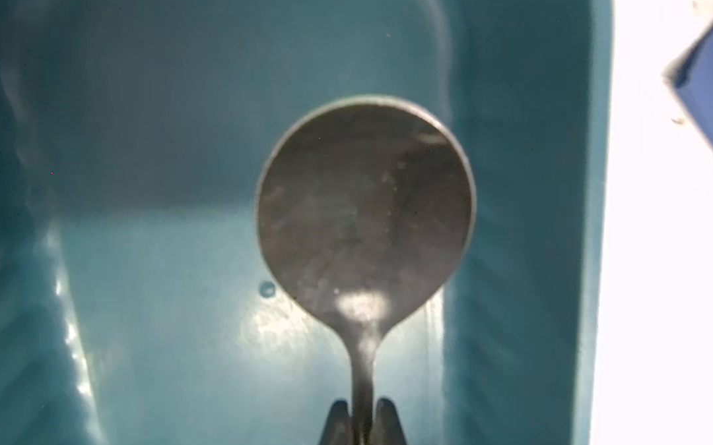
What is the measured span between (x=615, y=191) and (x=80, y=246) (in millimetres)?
196

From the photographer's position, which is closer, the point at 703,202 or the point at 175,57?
the point at 175,57

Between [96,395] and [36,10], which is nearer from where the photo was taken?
[36,10]

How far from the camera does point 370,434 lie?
0.286 ft

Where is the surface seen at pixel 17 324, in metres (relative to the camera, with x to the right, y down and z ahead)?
(-0.106, 0.029, 0.146)

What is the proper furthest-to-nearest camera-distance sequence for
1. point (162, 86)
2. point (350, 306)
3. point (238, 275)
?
point (238, 275)
point (162, 86)
point (350, 306)

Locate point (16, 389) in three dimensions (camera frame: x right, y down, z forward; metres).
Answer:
(-0.105, 0.047, 0.146)

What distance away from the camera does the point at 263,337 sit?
168 millimetres

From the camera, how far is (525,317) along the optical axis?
0.128 m

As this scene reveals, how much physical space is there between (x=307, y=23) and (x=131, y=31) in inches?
2.09

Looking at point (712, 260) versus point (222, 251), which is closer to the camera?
point (222, 251)

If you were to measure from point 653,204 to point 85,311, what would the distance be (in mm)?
216

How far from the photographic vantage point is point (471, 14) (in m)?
0.127

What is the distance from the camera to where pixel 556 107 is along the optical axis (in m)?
0.102

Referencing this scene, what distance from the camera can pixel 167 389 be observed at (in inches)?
6.63

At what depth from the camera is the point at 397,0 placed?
0.138 metres

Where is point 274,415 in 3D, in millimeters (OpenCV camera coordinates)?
(-31, 67, 178)

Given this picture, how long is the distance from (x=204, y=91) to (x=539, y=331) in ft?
0.391

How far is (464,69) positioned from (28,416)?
0.570ft

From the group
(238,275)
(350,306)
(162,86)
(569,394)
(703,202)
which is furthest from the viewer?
(703,202)

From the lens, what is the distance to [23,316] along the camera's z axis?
0.147m

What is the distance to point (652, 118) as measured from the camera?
0.553ft

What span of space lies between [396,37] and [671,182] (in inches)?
5.02
